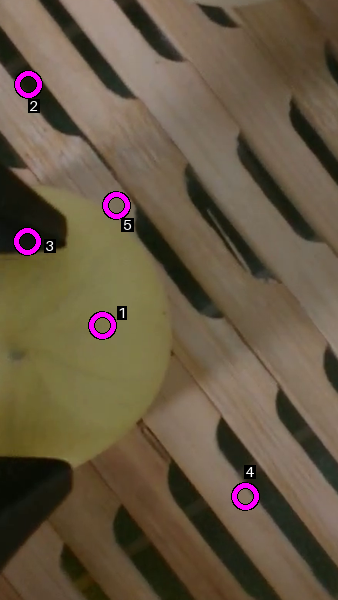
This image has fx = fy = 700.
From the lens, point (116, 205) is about 15.8 centimeters away.
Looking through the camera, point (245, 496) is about 15.8 centimeters away.
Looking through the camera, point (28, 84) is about 16.0 centimeters away.
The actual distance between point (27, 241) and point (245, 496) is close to 8.3 centimeters.
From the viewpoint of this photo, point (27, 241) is 10.9 centimeters away.
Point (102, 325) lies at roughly 13.0 centimeters from the camera.
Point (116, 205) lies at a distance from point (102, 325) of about 3.8 centimeters.
